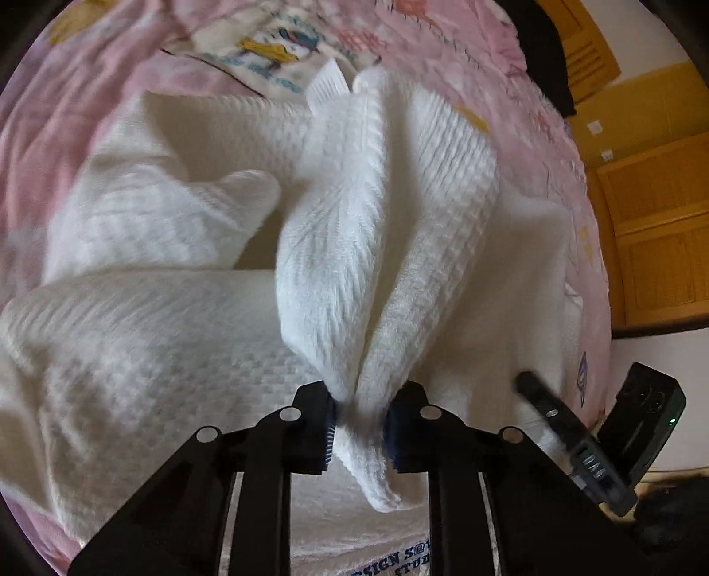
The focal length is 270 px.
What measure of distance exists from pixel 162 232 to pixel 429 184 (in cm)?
11.6

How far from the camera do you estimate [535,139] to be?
0.43 metres

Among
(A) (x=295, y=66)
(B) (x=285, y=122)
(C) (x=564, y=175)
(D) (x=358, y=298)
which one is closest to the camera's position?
(D) (x=358, y=298)

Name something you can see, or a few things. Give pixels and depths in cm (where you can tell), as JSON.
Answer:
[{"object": "pink patterned bedspread", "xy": [80, 89]}, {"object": "white knitted garment", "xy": [177, 337], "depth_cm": 9.8}]

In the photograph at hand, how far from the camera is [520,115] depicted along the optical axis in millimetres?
418

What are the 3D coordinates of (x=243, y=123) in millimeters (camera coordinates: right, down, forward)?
(-67, -98, 127)

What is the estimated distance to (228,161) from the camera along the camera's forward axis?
0.12 meters

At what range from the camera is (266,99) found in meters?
0.14

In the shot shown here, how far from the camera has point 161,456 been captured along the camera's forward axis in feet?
0.27

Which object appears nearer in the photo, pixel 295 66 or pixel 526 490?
pixel 526 490

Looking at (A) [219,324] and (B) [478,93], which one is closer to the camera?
(A) [219,324]

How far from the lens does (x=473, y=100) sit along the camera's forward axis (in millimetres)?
302

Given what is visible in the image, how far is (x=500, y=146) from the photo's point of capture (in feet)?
1.01

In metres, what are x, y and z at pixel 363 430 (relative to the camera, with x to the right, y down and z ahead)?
(0.003, 0.051, 0.088)

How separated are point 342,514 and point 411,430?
12.0 cm

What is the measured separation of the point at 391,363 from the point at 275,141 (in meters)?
0.14

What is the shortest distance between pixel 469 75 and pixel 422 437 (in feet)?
1.68

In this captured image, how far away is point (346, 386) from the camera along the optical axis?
8.8 centimetres
